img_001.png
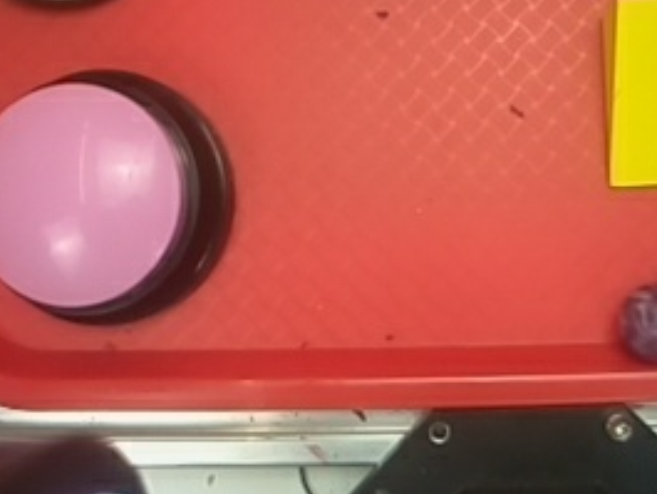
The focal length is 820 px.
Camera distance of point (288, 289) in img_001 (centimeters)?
28.9
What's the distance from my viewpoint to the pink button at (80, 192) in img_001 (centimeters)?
26.0
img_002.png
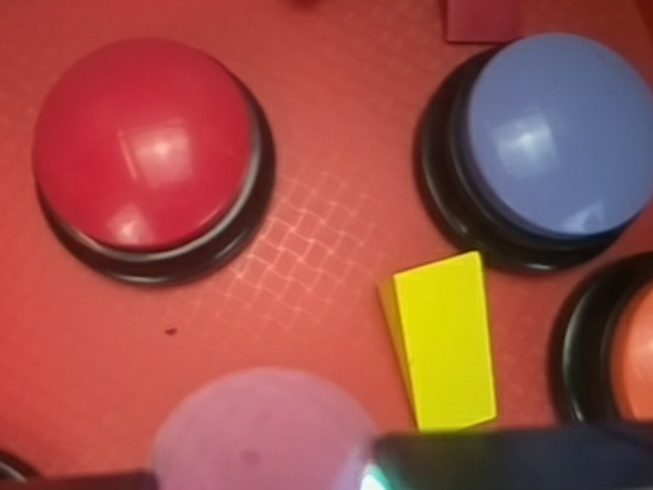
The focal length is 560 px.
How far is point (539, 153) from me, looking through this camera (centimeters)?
19.0
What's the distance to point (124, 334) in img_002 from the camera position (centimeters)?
19.7
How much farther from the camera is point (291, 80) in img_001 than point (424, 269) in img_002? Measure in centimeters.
10.2
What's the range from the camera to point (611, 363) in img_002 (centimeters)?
18.6
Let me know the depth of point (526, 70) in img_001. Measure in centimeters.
27.6
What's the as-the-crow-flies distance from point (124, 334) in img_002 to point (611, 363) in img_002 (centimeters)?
16.8
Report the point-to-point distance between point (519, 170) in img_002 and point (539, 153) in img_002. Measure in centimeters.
0.9
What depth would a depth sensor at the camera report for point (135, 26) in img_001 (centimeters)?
29.7
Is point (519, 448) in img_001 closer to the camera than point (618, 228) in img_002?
nope
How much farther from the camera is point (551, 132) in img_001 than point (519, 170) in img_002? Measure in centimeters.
8.5
